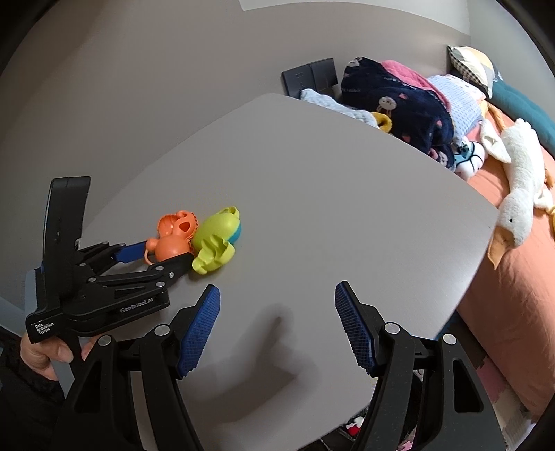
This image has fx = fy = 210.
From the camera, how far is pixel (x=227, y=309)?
about 7 inches
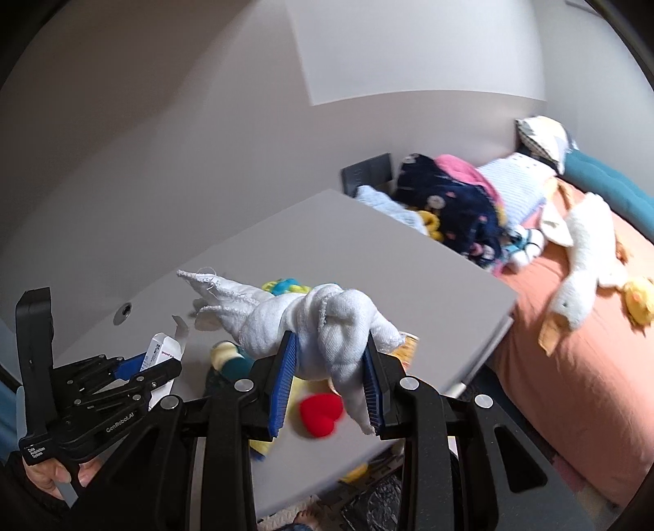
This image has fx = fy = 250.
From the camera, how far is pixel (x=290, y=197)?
about 22 inches
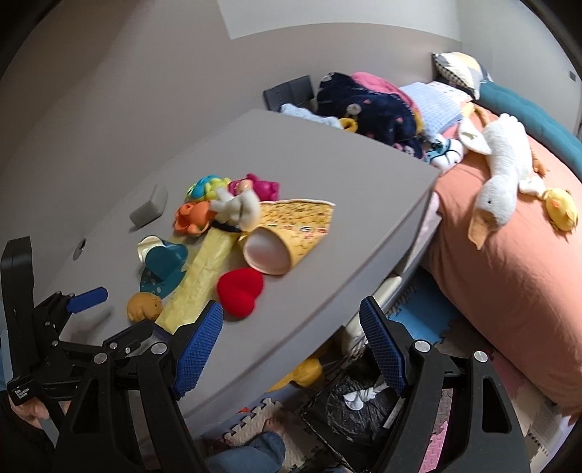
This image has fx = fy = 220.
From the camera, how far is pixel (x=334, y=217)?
about 10 inches
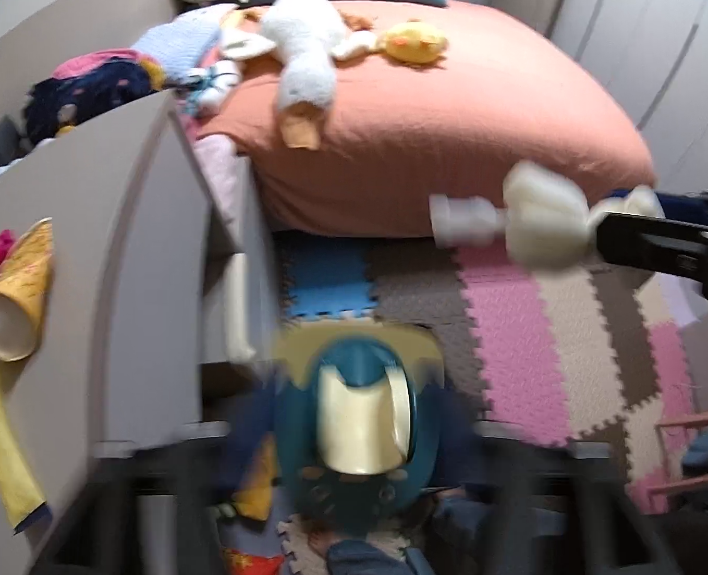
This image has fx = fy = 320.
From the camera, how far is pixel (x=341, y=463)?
about 3 inches
